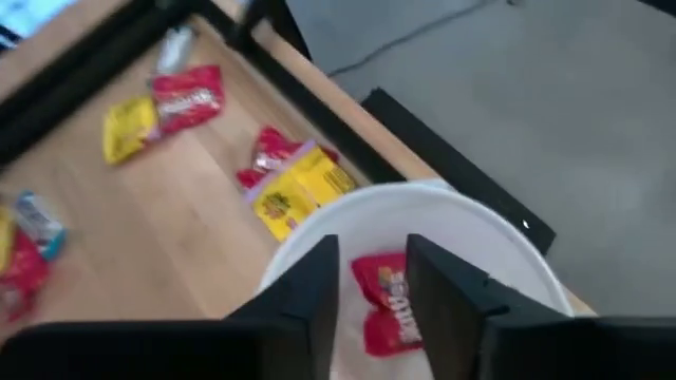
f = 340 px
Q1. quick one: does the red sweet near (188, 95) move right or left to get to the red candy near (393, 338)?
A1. right

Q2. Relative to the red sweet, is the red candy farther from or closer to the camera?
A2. closer

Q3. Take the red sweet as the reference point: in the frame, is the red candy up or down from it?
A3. down

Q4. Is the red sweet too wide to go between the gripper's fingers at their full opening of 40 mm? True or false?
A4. True.

